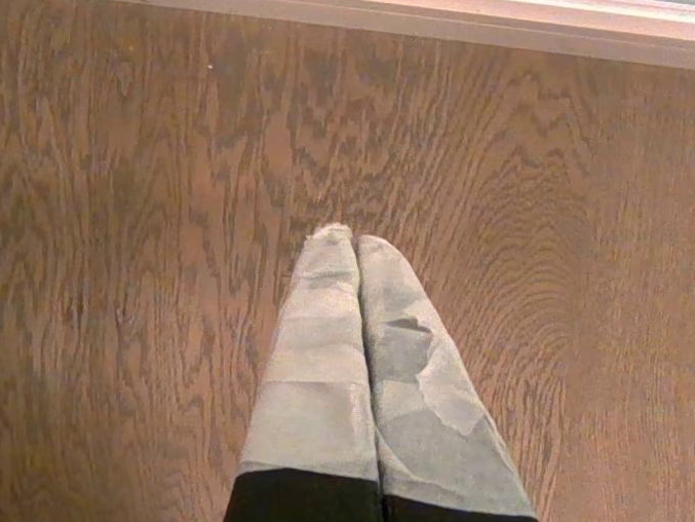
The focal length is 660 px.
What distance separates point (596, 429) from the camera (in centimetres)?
63.2

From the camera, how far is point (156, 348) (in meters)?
0.583

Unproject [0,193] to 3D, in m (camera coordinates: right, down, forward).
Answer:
(-0.313, -0.061, 0.569)

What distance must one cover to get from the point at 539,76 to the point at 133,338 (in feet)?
1.446

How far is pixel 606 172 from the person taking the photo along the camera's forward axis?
0.634m

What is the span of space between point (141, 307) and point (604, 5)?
457mm

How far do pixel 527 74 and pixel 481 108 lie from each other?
0.052 meters

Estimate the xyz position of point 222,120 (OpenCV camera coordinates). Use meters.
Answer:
(-0.114, -0.126, 0.593)

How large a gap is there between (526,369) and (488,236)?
0.128 metres

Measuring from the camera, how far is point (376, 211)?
1.994 feet

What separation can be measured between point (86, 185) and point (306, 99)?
0.213m

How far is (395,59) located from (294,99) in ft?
0.326

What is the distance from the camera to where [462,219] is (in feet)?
2.025

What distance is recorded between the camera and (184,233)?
0.588 m

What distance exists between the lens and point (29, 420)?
22.38 inches

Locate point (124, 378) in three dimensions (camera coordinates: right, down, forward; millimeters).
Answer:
(-203, 107, 579)

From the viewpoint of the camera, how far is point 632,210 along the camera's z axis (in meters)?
0.637

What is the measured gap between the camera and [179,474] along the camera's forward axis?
58.3 centimetres
